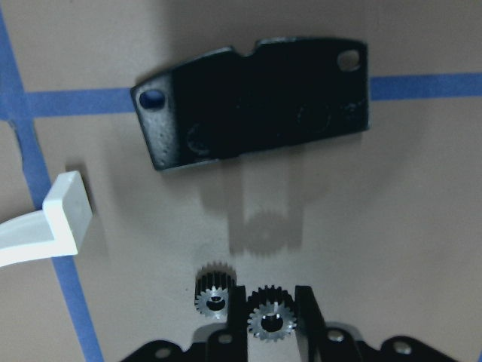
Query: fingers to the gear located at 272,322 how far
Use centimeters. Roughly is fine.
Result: 1 centimeter
